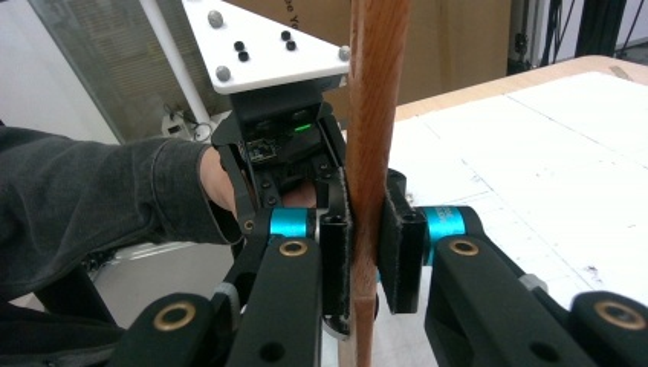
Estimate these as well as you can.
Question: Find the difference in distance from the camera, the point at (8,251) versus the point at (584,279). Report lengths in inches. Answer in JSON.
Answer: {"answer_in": 3.2}

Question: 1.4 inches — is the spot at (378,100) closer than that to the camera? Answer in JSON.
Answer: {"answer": false}

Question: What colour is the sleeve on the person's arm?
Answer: The sleeve is dark grey.

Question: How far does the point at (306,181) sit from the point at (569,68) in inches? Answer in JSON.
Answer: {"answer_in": 21.9}

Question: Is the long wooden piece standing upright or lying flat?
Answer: The long wooden piece is being held upright.

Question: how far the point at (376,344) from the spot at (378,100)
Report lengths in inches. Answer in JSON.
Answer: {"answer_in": 7.5}

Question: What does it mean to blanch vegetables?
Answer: Boil them briefly, then cool them in ice water.

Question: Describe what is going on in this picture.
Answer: Black gripper jaws with bright blue bands are around a long piece of brown wood. A person's arm in a dark sleeve reaches in from the left towards a black device topped by a white plate. A white work surface is on the right, with brown cardboard behind.

